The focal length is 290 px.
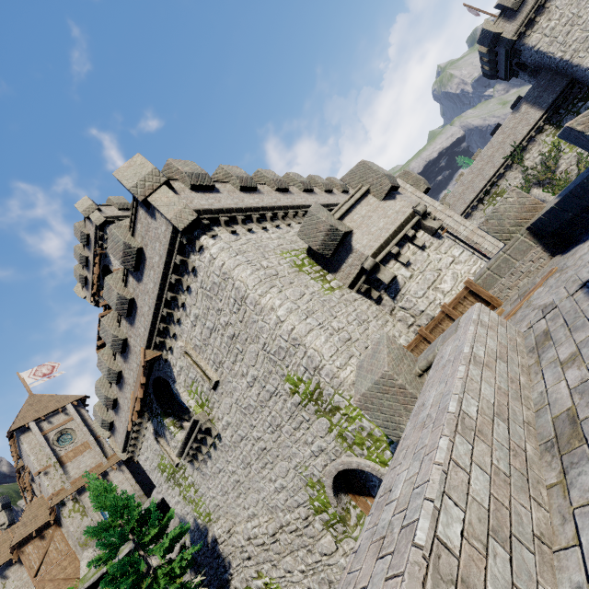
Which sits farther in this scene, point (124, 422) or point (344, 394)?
point (124, 422)

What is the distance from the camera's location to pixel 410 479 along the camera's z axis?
2.65 m

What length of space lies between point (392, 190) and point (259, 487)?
578 inches

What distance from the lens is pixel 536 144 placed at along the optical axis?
30.9m

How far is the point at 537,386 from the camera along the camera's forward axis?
13.6ft

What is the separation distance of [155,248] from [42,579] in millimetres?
34412

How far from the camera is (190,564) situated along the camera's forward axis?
52.3 feet

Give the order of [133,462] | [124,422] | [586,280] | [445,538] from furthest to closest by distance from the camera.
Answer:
1. [133,462]
2. [124,422]
3. [586,280]
4. [445,538]

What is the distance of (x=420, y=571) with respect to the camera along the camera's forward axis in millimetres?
1777

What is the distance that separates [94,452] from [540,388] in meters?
40.5

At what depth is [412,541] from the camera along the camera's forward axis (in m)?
1.95

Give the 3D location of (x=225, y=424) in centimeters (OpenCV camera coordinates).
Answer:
(-322, 604, 1366)

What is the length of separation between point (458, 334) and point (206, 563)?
21.2 m

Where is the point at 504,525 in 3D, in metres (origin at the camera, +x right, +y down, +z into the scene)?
(1.64, 1.79, 2.29)

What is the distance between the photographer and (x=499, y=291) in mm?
8969

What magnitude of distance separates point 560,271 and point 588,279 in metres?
1.75

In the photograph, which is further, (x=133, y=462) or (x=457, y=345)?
(x=133, y=462)

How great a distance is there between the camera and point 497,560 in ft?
6.70

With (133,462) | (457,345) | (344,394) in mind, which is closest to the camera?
(457,345)

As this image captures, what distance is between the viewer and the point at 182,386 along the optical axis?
15.0 meters

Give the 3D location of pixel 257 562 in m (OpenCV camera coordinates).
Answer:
(-1.77, 12.72, 13.97)

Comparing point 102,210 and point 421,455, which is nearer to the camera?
point 421,455

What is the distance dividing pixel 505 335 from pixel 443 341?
106cm
